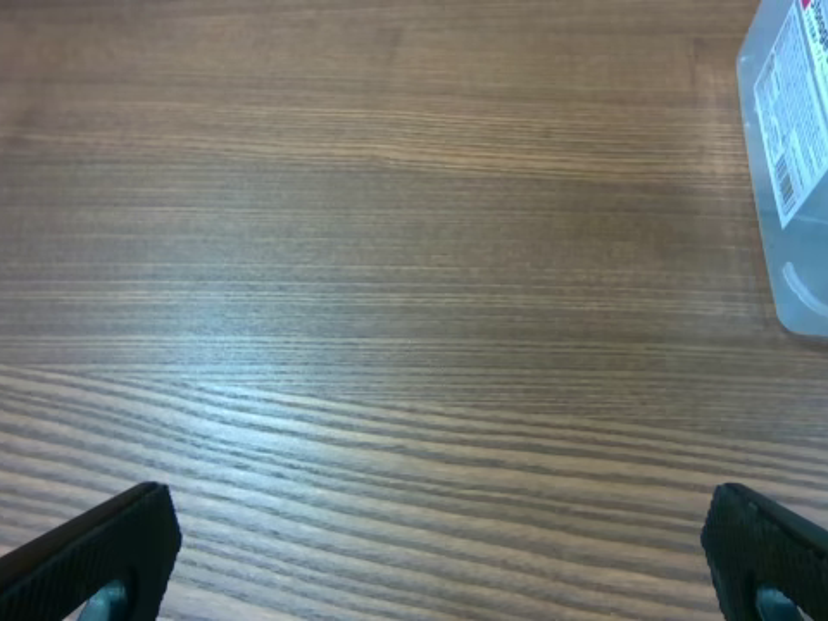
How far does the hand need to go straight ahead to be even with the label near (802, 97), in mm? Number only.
154

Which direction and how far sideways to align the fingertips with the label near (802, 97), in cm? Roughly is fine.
right: 14

